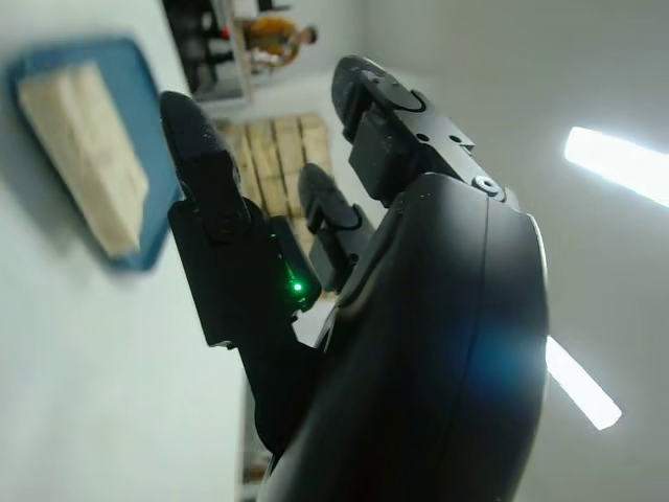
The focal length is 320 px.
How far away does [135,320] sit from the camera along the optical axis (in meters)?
0.249

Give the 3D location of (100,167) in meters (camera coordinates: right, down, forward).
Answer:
(-0.129, -0.046, 0.181)

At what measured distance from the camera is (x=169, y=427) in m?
0.275

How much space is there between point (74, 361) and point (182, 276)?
18.9 centimetres

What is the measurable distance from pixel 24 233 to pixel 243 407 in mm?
470

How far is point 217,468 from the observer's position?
1.231ft

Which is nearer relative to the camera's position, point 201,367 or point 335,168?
point 201,367

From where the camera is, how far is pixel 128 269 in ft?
0.814

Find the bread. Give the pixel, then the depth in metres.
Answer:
(85, 145), 0.171 metres

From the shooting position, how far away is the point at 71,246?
7.48 inches

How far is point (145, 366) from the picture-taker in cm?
25.2

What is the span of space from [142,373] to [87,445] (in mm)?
76

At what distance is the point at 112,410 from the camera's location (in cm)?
20.2

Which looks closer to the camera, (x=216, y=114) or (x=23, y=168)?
(x=23, y=168)

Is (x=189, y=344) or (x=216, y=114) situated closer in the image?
(x=189, y=344)

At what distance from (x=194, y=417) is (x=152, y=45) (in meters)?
0.458

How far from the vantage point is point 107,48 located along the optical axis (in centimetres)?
27.2

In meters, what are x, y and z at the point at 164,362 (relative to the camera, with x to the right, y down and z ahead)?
(-0.145, 0.104, 0.284)
